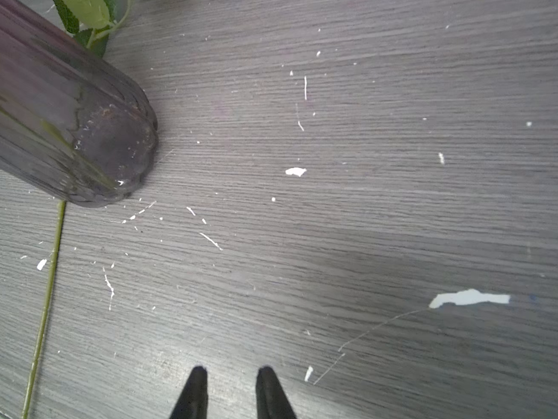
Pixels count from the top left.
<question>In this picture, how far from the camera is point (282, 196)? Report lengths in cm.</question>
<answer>It's about 19 centimetres away.</answer>
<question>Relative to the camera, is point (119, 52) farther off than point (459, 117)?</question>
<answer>yes</answer>
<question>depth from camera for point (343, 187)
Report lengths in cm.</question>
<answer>About 19 centimetres from the camera.</answer>
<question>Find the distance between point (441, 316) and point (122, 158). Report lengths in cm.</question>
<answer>22 centimetres or so.</answer>
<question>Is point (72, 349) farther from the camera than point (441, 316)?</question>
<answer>yes</answer>
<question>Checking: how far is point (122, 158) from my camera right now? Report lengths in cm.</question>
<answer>That's 20 centimetres.</answer>
